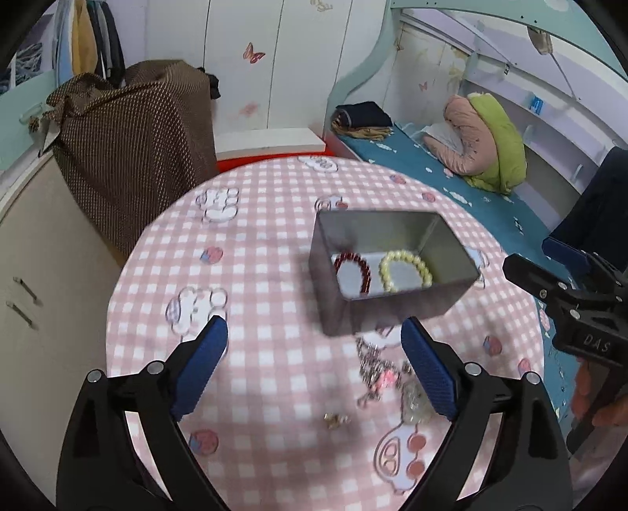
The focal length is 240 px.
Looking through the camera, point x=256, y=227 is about 0.29 m away.
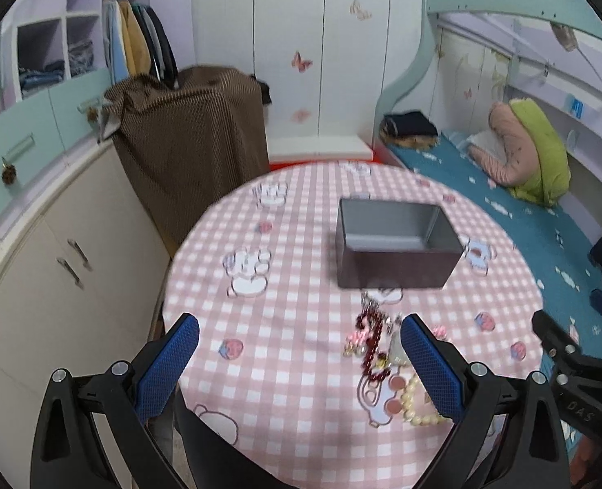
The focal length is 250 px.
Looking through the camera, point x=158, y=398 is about 0.06 m away.
